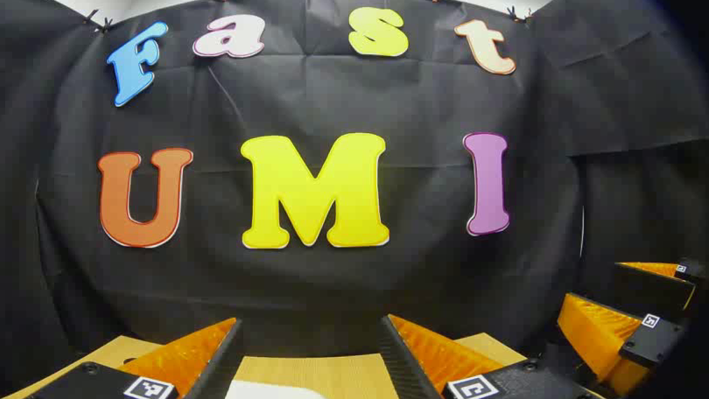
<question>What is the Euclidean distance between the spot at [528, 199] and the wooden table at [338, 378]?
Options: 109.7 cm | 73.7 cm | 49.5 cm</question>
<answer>73.7 cm</answer>
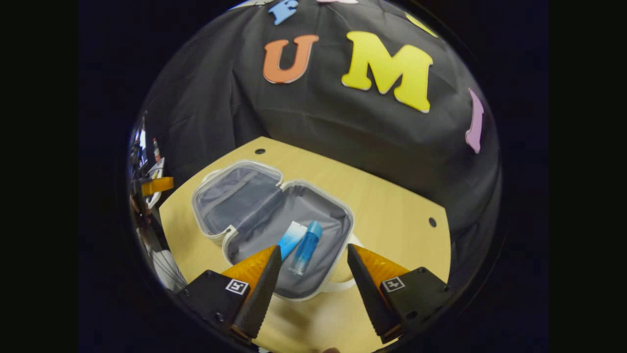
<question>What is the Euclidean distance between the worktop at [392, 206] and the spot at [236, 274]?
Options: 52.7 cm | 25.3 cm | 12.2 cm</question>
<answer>52.7 cm</answer>
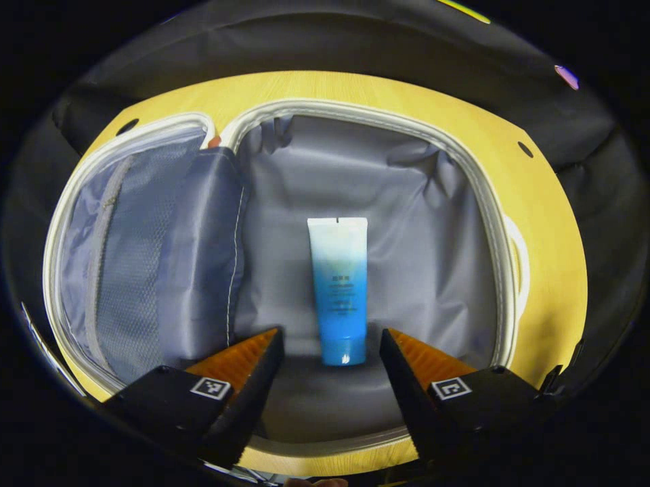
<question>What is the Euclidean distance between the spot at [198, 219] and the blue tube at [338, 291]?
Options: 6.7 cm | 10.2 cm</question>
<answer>10.2 cm</answer>
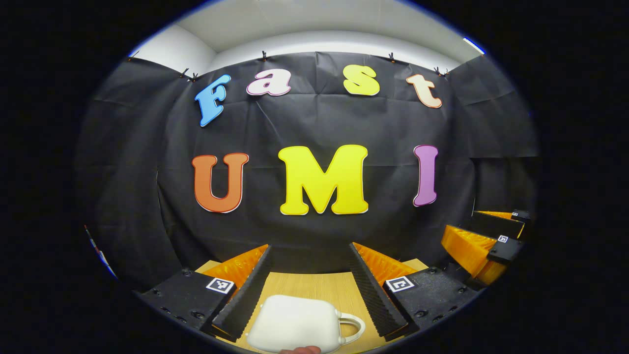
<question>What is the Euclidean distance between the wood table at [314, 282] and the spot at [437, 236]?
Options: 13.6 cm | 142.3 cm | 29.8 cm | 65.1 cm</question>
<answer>65.1 cm</answer>
